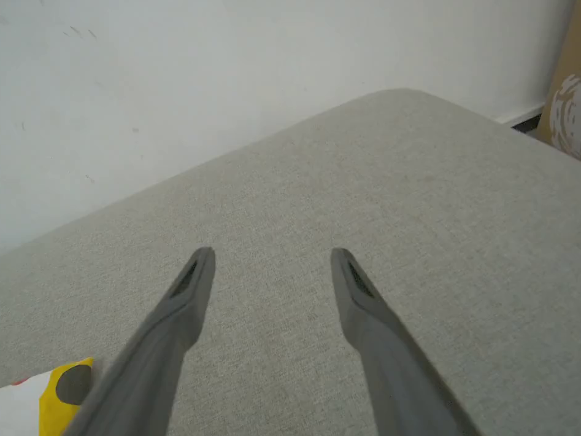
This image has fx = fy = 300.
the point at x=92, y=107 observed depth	493 millimetres.
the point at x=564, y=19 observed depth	711 millimetres.
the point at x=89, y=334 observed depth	253 millimetres.
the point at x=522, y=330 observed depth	189 millimetres.
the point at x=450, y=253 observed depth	234 millimetres.
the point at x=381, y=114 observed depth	425 millimetres.
